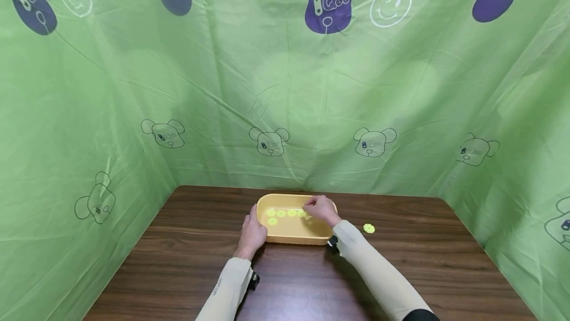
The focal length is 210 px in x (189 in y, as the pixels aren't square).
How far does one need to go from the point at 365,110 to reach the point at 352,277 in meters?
0.474

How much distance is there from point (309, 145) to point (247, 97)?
23.9 cm

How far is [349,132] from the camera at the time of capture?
0.595 m

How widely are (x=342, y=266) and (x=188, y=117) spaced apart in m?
0.625

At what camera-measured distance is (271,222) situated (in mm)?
646

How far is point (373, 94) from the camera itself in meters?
0.516

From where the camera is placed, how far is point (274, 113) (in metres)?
0.586

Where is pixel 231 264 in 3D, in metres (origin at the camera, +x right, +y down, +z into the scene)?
(-0.120, 0.252, 0.449)

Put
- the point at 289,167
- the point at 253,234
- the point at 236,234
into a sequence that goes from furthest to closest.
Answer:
the point at 289,167
the point at 236,234
the point at 253,234

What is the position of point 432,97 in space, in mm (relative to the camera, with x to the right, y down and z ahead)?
(370, -175, 525)

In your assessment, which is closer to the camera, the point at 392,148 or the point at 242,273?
the point at 242,273

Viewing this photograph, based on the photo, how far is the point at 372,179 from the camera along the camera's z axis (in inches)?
28.12

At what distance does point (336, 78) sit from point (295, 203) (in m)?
0.439

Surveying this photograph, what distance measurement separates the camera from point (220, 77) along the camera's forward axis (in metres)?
0.519

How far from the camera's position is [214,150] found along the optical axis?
66.8 centimetres

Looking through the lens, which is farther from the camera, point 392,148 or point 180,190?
point 180,190

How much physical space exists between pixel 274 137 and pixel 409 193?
21.47 inches

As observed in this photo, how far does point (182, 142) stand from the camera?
656 mm

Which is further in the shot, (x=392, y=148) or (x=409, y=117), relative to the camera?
(x=392, y=148)

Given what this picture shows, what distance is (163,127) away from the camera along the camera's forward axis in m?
0.622

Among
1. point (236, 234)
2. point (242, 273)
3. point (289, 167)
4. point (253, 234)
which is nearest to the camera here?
point (242, 273)

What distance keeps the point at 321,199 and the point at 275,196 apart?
0.165 meters

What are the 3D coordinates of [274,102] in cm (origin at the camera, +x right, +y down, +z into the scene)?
(-3.3, -17.4, 56.5)
